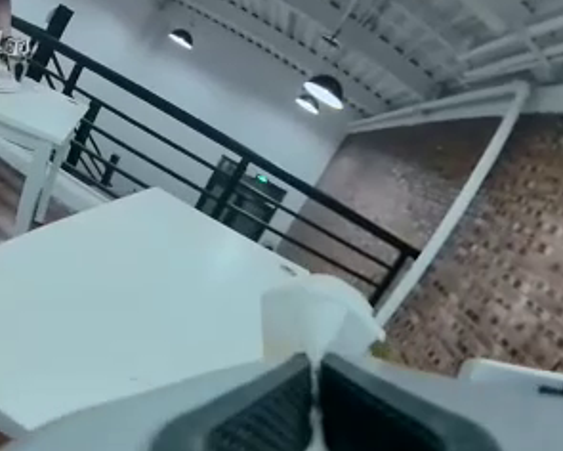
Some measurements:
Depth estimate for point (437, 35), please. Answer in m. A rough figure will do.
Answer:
2.0 m
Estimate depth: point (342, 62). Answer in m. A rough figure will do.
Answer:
4.4 m
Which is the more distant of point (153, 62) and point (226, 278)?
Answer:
Point (153, 62)
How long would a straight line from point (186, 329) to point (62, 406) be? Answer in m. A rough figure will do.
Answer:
0.2 m
